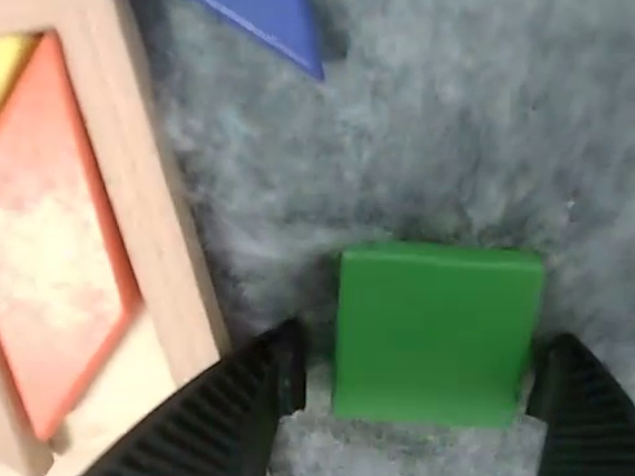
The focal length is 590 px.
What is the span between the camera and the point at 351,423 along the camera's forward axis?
0.13 metres

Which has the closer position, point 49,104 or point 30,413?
point 49,104

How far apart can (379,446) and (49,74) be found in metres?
0.10

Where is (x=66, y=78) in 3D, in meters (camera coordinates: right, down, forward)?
(-0.042, -0.027, 0.100)

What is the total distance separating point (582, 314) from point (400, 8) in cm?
7.0

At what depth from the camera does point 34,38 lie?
0.323ft

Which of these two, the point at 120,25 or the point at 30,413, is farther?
the point at 30,413

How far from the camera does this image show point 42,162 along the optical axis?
0.342 ft

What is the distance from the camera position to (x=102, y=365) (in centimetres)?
12.1

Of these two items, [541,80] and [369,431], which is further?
[369,431]

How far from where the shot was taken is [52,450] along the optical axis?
131 millimetres

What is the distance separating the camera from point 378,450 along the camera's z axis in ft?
0.43

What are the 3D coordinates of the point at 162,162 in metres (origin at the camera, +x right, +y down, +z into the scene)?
(-0.027, -0.013, 0.105)

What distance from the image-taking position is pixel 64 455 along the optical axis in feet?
0.43

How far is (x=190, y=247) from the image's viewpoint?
11.1 centimetres

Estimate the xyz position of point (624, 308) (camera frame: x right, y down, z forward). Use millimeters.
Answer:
(62, 14, 117)

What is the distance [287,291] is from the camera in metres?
0.12

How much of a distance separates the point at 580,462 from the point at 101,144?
3.63 inches

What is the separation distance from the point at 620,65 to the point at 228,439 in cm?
9.1

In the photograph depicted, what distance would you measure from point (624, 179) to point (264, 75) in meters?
0.07

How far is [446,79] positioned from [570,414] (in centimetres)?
6.1
